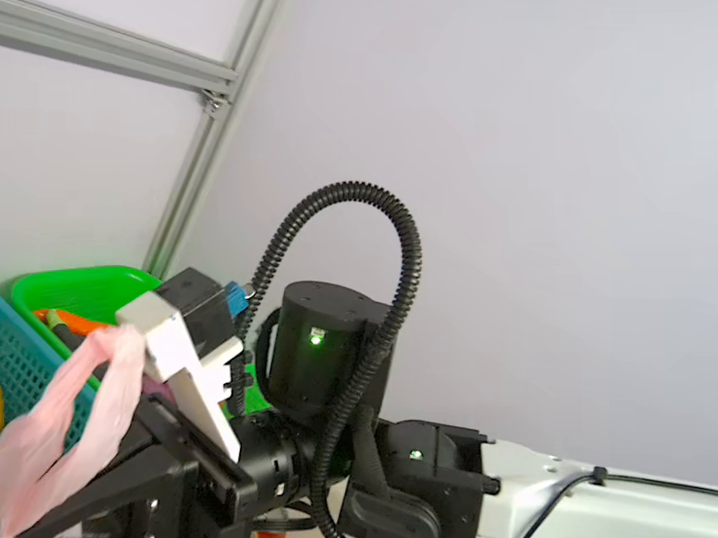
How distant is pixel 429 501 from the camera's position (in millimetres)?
317

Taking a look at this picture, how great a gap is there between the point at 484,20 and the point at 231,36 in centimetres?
31.7

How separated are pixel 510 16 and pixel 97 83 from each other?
1.553ft

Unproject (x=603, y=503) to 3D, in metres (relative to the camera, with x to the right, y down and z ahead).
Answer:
(0.123, 0.116, 0.319)

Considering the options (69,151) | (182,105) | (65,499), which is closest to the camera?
(65,499)

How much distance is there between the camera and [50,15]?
0.518 meters

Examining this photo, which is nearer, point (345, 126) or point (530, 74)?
point (530, 74)

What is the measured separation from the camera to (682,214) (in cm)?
67.3

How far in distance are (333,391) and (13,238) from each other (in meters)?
0.531

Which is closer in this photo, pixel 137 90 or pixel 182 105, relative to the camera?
pixel 137 90

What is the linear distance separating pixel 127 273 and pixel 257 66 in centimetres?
33.9

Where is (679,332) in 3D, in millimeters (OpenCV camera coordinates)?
(322, 68, 676)

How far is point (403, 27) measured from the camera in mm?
762

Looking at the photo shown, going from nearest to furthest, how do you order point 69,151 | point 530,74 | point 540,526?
point 540,526
point 69,151
point 530,74

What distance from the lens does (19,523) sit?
8.59 inches

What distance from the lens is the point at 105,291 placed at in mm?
796

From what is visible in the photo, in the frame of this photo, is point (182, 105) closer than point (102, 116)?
No

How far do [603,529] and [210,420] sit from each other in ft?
0.693

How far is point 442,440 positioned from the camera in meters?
0.359

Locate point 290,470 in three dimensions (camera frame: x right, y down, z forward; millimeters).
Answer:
(-40, 109, 319)

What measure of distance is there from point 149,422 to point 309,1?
0.659 m

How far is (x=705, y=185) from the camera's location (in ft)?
2.187

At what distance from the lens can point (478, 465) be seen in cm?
33.9
